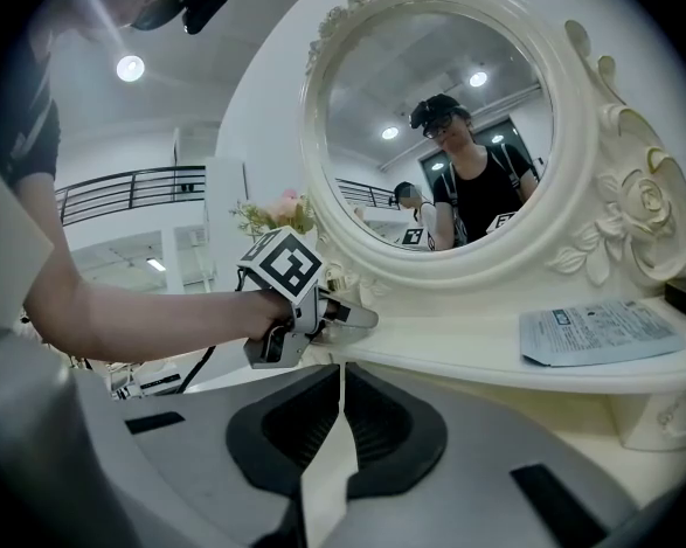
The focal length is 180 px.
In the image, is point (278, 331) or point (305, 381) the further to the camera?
point (278, 331)

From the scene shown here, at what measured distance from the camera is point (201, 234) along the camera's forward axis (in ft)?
9.550

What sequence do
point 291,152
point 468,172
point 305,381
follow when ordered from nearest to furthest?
point 305,381, point 468,172, point 291,152

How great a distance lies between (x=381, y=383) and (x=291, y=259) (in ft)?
0.486

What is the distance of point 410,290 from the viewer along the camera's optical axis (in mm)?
268

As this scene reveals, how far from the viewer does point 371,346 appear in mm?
217

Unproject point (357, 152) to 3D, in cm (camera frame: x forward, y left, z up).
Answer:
(33.1, -3.0, 25.7)

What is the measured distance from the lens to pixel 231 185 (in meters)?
0.935

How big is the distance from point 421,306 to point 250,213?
0.388 metres

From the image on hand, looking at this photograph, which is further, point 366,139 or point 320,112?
point 320,112

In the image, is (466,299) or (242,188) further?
(242,188)

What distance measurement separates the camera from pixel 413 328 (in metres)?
0.233

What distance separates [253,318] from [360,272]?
0.218 m

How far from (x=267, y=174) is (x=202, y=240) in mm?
3489

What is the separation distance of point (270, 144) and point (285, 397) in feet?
2.959

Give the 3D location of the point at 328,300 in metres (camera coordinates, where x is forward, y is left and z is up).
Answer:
(0.223, 0.018, -0.034)

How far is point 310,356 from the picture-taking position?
1.002ft

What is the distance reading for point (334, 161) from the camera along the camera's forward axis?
377mm

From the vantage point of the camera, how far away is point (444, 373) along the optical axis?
129 mm

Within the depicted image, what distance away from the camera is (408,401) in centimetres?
6.2

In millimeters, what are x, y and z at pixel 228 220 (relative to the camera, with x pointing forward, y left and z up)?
(907, 671, 318)

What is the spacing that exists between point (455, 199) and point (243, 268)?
0.293 m

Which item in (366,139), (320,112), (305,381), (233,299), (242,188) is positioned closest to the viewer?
(305,381)
